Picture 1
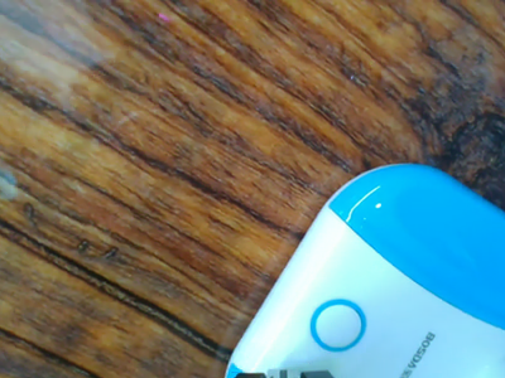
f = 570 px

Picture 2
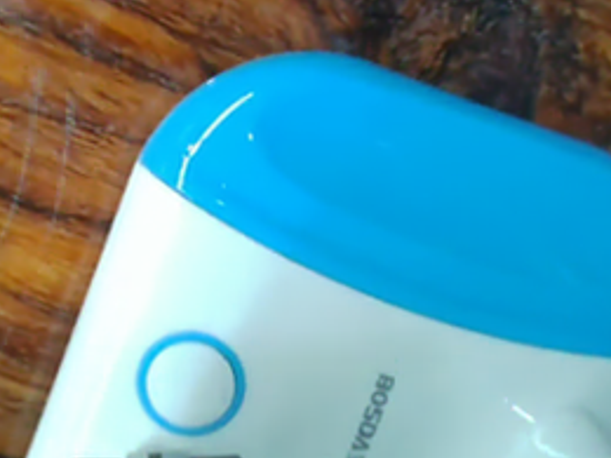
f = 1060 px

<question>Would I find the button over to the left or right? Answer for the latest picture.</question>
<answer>left</answer>
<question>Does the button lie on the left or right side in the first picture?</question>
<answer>right</answer>
